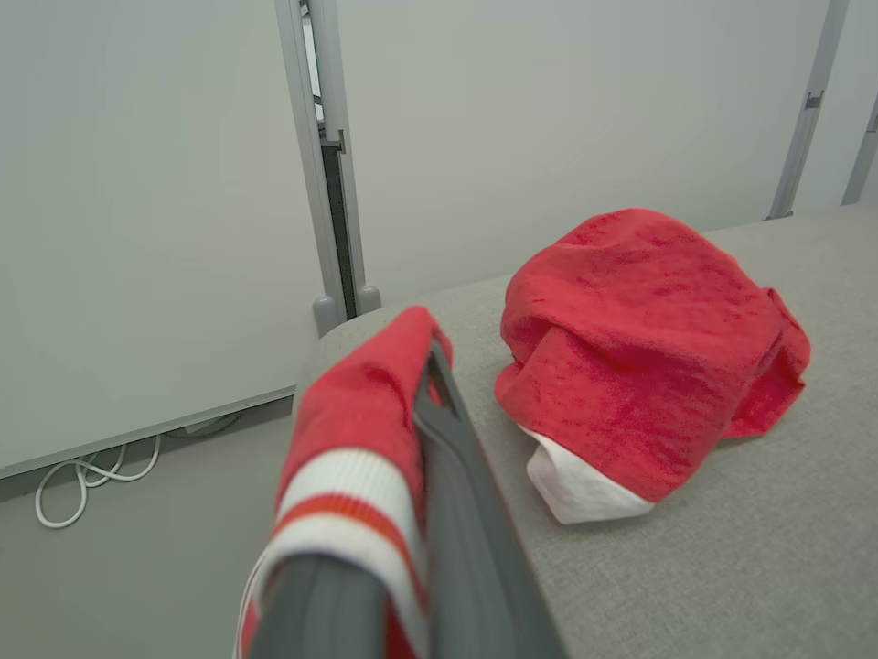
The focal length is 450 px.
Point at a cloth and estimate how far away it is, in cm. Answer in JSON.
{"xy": [660, 349], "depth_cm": 20.2}
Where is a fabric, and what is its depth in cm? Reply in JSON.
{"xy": [815, 555], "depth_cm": 19.6}
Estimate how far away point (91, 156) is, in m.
0.56
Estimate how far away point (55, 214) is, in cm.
57.1
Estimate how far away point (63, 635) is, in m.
0.53
